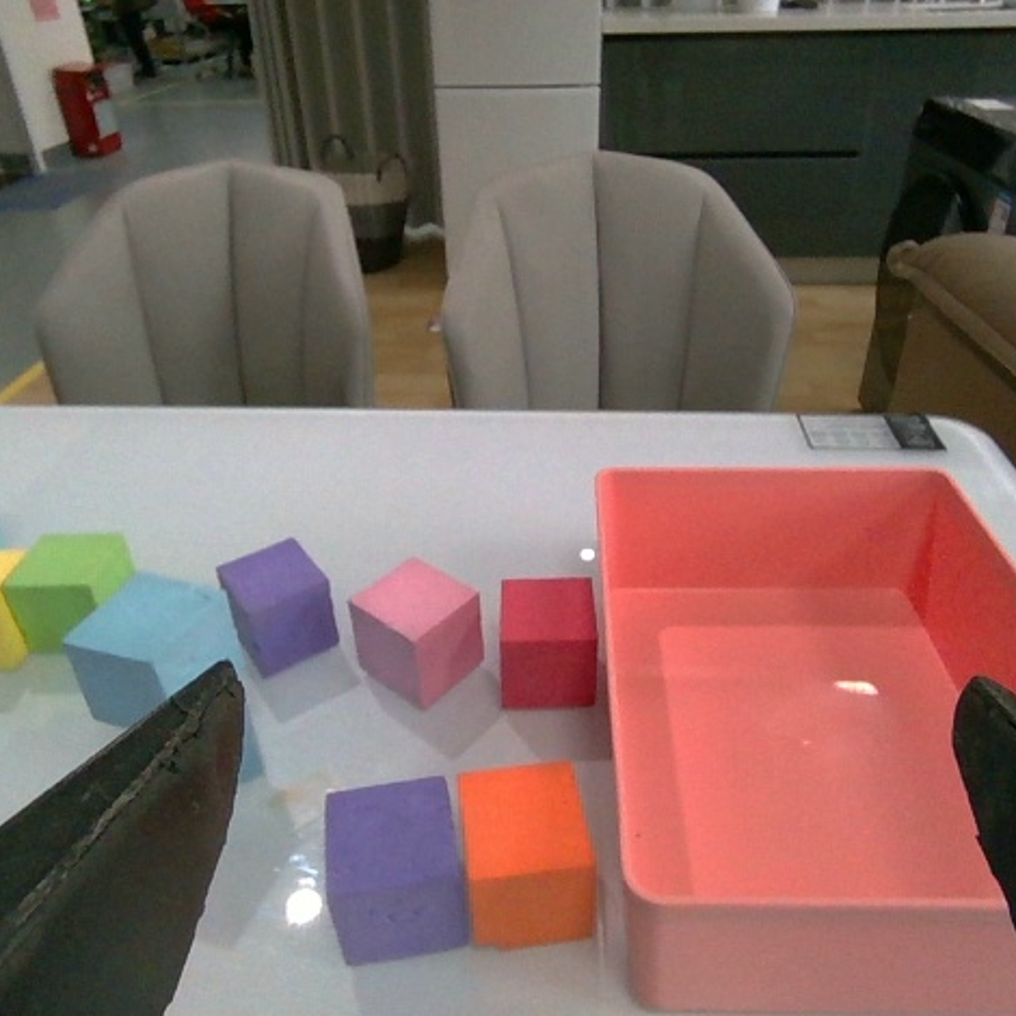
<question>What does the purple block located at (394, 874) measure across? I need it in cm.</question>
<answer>6.0 centimetres</answer>
